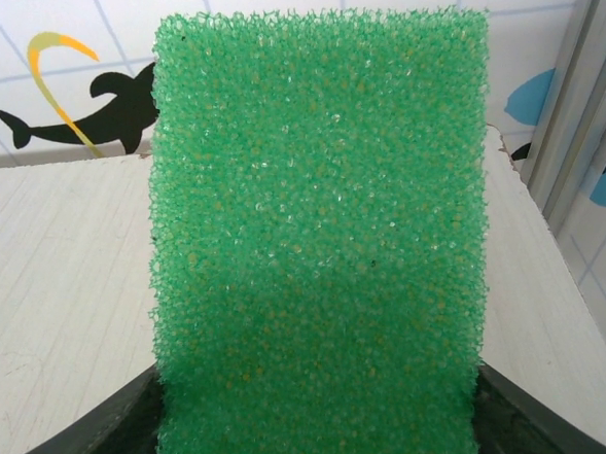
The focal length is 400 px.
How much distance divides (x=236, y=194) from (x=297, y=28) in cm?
3.4

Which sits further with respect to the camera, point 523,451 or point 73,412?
point 73,412

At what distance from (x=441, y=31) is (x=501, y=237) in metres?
0.10

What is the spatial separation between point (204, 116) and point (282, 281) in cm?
3.6

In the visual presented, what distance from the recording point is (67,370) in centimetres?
14.6

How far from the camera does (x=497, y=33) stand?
25.5 centimetres

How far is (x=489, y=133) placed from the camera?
199 millimetres

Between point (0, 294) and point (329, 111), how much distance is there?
176 millimetres

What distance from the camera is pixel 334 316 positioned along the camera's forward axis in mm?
80

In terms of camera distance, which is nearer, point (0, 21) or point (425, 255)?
point (425, 255)

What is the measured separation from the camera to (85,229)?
0.20 metres

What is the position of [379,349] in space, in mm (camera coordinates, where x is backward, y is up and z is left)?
(-80, -24, -15)

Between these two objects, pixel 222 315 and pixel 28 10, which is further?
pixel 28 10

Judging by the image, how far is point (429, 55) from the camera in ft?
0.25

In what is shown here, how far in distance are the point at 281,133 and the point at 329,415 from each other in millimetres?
57

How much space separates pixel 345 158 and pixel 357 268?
0.02 meters

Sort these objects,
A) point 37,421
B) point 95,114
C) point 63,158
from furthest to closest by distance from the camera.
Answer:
point 63,158
point 95,114
point 37,421

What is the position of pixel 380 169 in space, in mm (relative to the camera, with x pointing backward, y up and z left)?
(-77, 11, -15)

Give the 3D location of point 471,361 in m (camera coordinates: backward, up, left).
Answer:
(-0.080, -0.027, -0.034)

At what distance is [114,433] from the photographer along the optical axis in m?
0.07

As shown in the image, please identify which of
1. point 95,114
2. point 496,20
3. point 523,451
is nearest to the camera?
point 523,451

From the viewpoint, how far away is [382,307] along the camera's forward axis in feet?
0.26

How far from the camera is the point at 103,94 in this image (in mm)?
294
